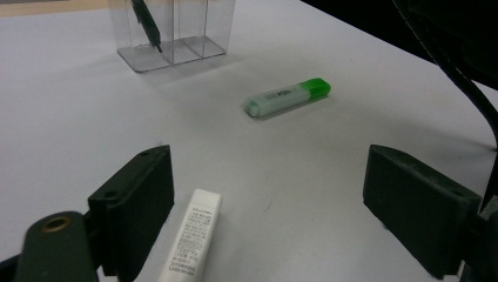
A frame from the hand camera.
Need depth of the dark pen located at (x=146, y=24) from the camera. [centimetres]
24.5

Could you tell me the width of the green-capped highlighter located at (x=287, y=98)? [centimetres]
2.2

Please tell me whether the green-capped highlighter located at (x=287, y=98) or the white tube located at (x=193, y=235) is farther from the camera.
green-capped highlighter

